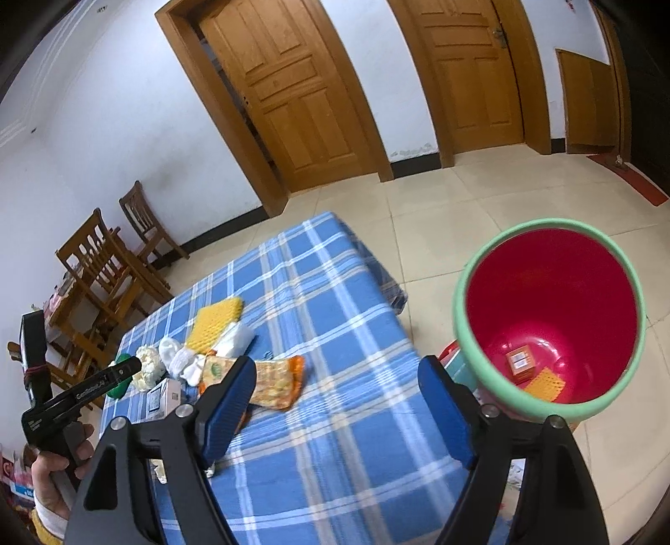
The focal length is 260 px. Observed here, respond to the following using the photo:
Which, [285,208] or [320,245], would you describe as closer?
[320,245]

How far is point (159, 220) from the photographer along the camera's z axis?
189.5 cm

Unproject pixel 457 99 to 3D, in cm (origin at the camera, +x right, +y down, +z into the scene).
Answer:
(86.1, -135.4, 129.3)

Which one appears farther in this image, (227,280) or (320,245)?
(227,280)

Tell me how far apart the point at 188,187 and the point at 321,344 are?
6.740 ft

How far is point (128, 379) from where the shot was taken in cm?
32.4

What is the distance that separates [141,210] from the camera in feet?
5.652

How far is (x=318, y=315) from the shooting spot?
10.55 inches

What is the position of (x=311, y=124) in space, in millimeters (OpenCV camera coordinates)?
(-179, -1215, 1590)

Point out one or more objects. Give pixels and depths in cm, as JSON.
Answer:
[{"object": "small orange box", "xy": [519, 363], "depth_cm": 32.4}, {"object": "red bin", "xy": [553, 319], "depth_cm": 31.8}]

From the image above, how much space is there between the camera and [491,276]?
290 mm

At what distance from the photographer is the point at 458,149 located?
5.169 ft

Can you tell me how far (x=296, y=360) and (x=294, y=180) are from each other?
80.27 inches

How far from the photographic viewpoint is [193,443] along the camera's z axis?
0.060m

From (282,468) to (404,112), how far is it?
5.650ft

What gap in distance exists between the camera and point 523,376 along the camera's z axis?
32.0 cm

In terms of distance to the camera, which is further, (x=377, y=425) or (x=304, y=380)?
(x=304, y=380)

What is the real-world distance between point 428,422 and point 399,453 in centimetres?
3.0
